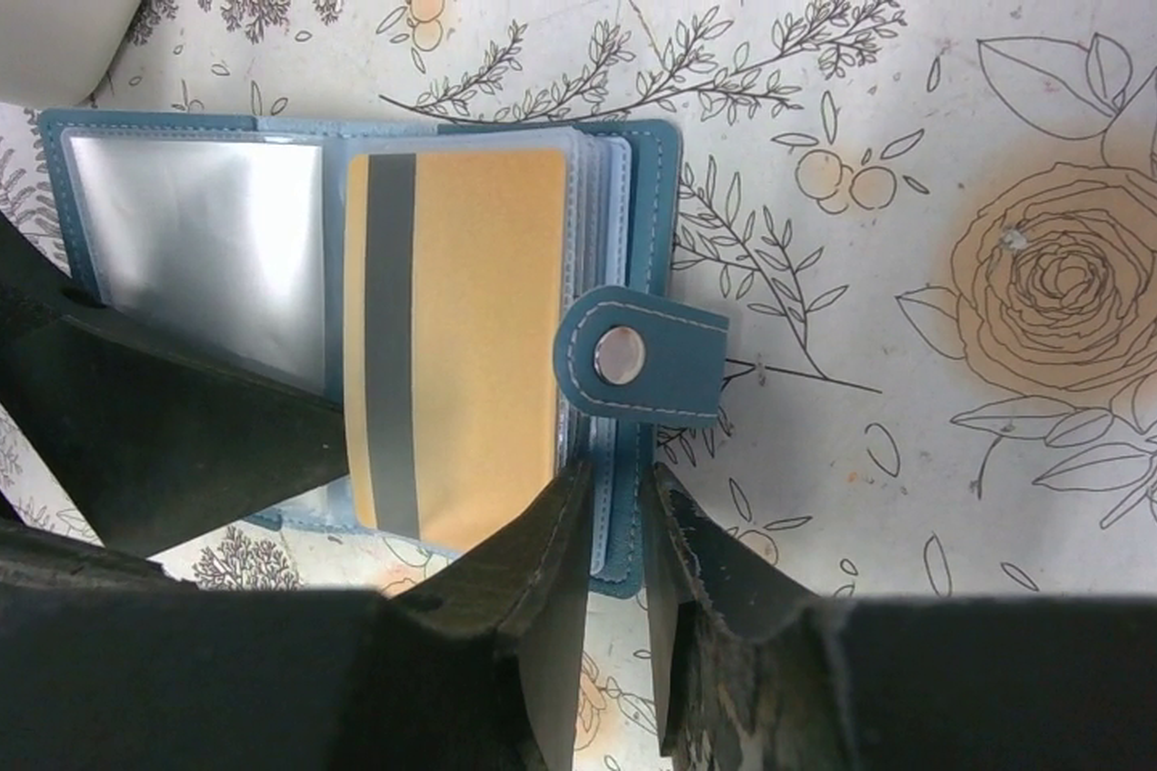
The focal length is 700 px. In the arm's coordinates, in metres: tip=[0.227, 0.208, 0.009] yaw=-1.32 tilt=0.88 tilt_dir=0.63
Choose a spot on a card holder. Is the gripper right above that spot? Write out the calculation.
Card holder: at (142, 199)
Going straight down, the gripper lands at: (617, 477)
Error right in the picture ~ -0.110 m
Error up in the picture ~ 0.064 m
Picture right, in the arm's axes = (cos(yaw), sin(yaw)) = (cos(-1.32), sin(-1.32)) = (0.248, -0.969)
Picture up, in the arm's axes = (-sin(yaw), cos(yaw)) = (0.969, 0.248)
Move = error right * picture right + error up * picture up = -0.110 * (0.248, -0.969) + 0.064 * (0.969, 0.248) = (0.035, 0.122) m
Goal = tip + move = (0.227, 0.208) + (0.035, 0.122) = (0.262, 0.330) m
Distance to move = sqrt(0.035**2 + 0.122**2) = 0.127 m
Lined up (within 0.02 m)? 0.127 >= 0.02, so no
